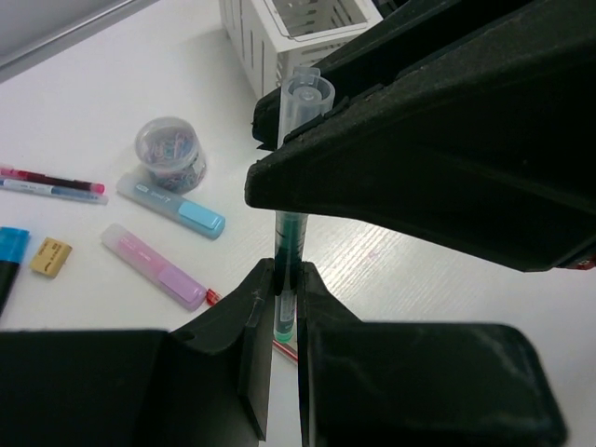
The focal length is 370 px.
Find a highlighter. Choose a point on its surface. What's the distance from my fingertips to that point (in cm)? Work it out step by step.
Where the fingertips would meet: at (286, 268), depth ≈ 14.9 cm
Highlighter: at (164, 202), depth ≈ 36.5 cm
Ahead = object depth − fingertip depth = 36.5 − 14.9 = 21.6 cm
Right of the fingertips ≈ -13.1 cm
Down from the fingertips ≈ -4.2 cm
Straight-line distance = √(ahead² + right² + down²) = √(21.6² + (-13.1)² + (-4.2)²) = 25.6 cm
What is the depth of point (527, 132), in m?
0.066
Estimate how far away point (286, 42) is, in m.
0.300
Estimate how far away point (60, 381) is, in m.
0.032
